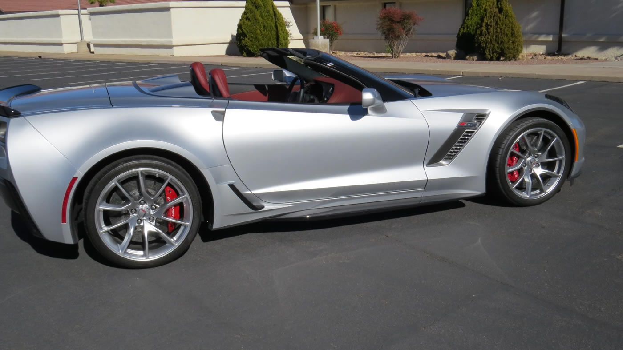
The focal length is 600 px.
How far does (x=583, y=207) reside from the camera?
193 inches

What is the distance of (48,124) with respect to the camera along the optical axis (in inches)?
145

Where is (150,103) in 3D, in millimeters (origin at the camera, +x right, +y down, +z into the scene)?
(-1064, -473, 3939)

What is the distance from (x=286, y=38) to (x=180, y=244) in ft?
73.4

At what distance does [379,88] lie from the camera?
4.51 m

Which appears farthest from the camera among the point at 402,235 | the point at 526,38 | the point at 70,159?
the point at 526,38

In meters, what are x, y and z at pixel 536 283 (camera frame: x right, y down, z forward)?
(1.37, 0.66, 3.62)

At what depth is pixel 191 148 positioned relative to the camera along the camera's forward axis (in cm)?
387

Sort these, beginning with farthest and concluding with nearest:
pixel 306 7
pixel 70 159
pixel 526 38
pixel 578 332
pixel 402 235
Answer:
1. pixel 306 7
2. pixel 526 38
3. pixel 402 235
4. pixel 70 159
5. pixel 578 332

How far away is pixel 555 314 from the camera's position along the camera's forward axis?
3.26 meters

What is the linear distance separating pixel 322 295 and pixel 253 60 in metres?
20.1

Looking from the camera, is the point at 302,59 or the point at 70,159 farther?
the point at 302,59

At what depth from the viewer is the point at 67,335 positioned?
316cm

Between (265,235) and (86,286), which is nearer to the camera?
(86,286)

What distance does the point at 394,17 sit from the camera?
2173 centimetres

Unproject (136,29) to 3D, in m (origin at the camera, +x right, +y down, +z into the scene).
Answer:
(-8.02, -6.66, 27.34)

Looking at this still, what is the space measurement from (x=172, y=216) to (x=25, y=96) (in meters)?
1.40

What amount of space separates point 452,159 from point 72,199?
270 cm

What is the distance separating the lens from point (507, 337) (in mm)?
3043

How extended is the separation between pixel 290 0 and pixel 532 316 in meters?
28.4

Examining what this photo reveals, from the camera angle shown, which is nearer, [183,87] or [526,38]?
[183,87]

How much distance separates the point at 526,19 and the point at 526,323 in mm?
20561

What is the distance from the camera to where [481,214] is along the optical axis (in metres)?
4.82
